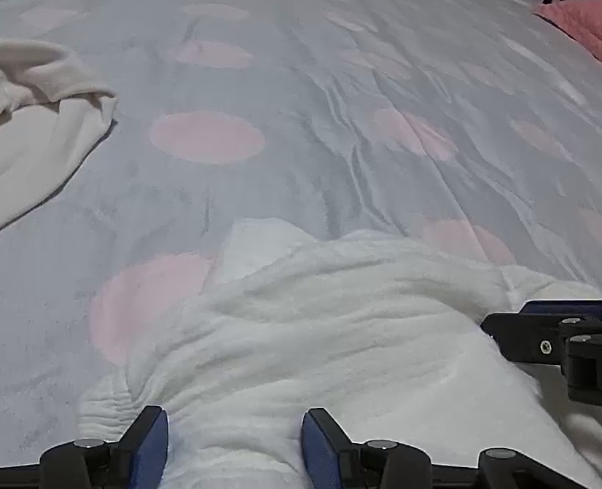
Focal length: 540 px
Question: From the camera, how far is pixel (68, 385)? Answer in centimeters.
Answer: Around 17.9 cm.

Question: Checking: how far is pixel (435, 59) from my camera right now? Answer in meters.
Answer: Around 0.617 m.

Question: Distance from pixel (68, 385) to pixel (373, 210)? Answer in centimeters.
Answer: Around 21.2 cm.

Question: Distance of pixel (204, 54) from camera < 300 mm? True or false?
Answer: False.

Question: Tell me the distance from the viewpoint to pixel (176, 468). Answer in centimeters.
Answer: Around 15.0 cm.

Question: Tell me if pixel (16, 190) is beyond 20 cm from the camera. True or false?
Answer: True.

